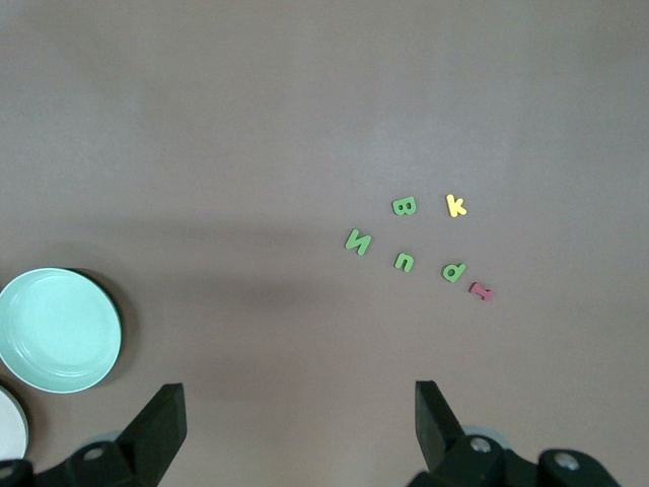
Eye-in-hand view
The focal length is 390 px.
### Relative to where the hand is now, is the green letter at (355, 242) left or right?
right

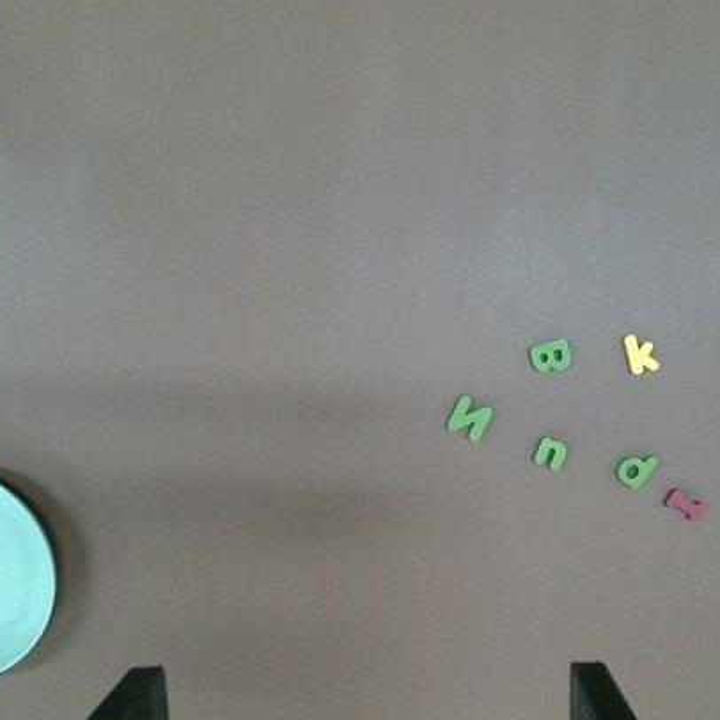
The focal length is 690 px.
### Relative to where the hand is now, is the green letter at (476, 421) left or right?
right

